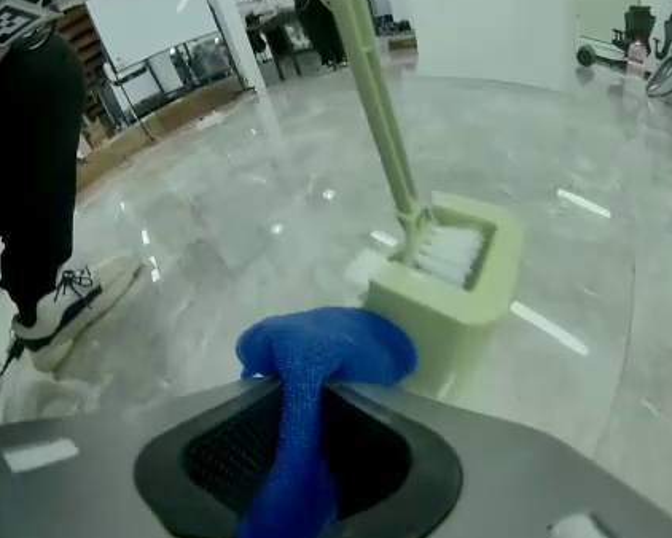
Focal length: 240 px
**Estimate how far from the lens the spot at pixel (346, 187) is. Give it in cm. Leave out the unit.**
40.4

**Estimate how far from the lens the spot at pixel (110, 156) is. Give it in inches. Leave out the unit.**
68.3

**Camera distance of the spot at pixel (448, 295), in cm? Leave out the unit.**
11.5

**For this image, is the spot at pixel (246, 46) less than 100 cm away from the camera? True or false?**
False

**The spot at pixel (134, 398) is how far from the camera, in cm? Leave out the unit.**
20.4

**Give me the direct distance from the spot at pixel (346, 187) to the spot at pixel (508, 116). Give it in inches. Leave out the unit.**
20.6

